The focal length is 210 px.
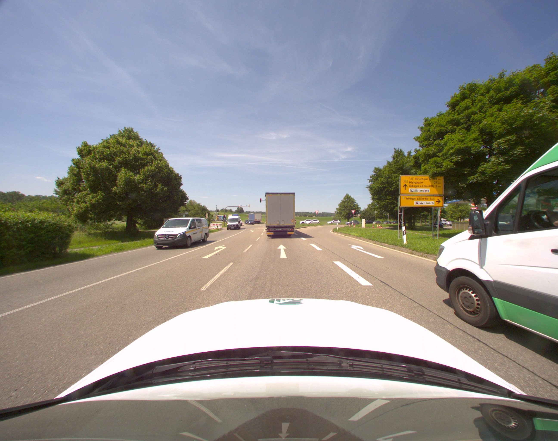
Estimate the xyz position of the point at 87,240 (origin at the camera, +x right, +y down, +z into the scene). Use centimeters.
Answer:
(-1529, 165, 1629)

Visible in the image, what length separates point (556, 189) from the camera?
84.1 inches

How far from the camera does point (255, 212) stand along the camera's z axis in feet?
251

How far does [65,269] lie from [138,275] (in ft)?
11.4

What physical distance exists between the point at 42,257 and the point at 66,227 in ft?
5.16

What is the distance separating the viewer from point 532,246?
2285 millimetres

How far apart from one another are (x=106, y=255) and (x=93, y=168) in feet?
40.3

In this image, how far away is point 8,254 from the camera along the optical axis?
24.0 ft

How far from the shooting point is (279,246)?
12.3m

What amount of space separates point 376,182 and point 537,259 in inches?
1293

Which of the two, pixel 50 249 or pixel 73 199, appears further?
pixel 73 199

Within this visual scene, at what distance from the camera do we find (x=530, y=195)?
2344mm

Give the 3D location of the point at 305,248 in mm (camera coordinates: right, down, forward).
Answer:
(1242, 1602, 11710)

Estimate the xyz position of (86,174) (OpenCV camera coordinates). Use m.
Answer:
(-16.62, -3.74, 17.66)

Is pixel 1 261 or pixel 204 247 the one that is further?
pixel 204 247

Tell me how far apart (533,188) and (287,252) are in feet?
28.2

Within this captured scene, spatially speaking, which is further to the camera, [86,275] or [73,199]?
[73,199]

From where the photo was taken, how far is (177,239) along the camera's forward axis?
12127 millimetres

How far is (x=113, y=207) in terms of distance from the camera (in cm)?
1851

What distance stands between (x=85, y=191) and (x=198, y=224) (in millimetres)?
12481

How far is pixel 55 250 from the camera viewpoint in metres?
9.17

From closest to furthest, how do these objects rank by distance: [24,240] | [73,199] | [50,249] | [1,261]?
1. [1,261]
2. [24,240]
3. [50,249]
4. [73,199]

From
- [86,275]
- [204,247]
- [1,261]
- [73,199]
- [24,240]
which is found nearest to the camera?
[86,275]
